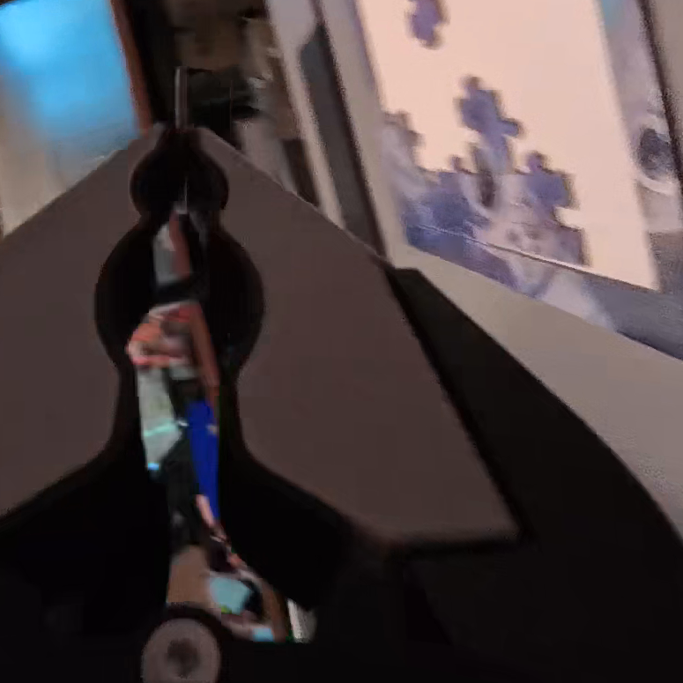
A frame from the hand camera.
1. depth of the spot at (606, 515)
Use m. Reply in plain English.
0.077 m, roughly.
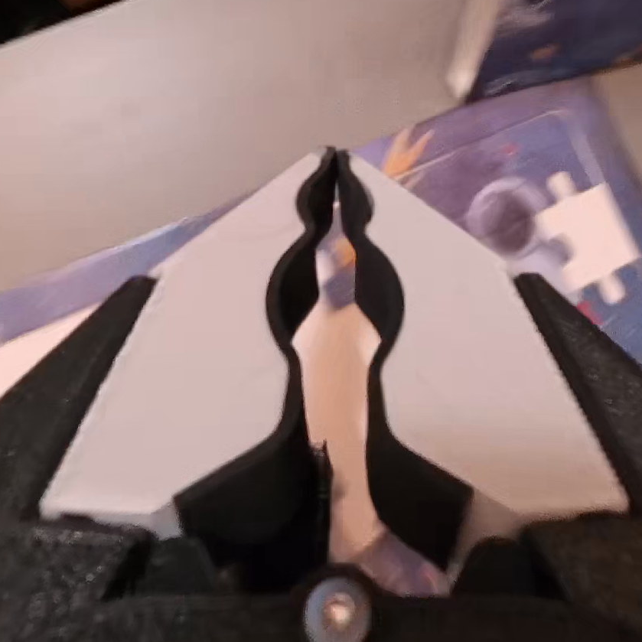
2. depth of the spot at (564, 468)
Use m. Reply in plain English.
0.070 m, roughly.
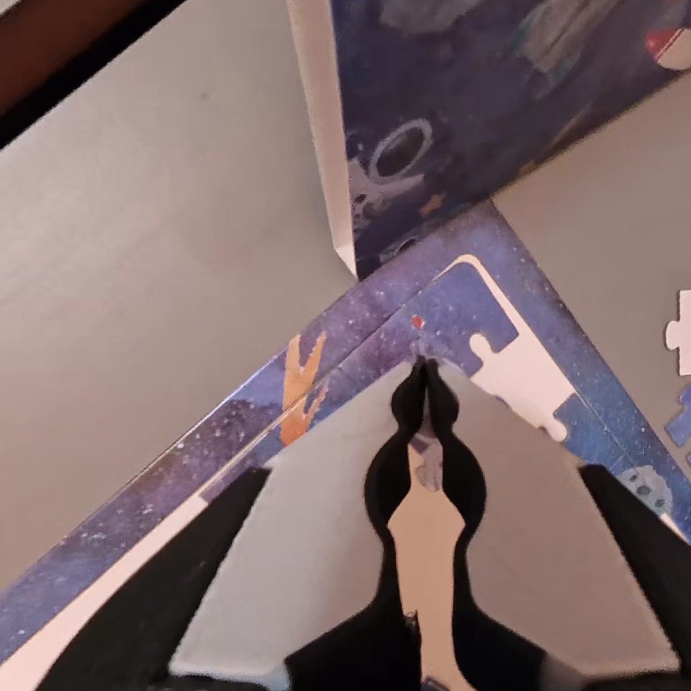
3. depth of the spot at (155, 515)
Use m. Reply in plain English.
0.161 m, roughly.
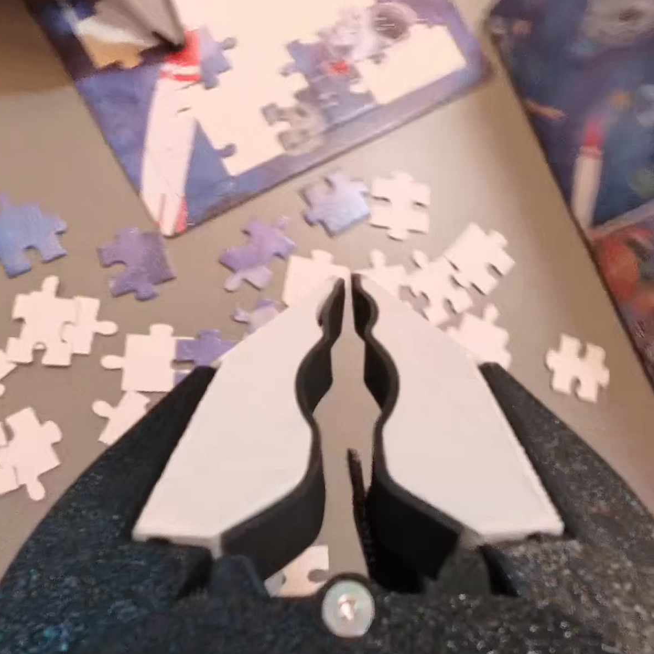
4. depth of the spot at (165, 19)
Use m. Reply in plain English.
0.223 m, roughly.
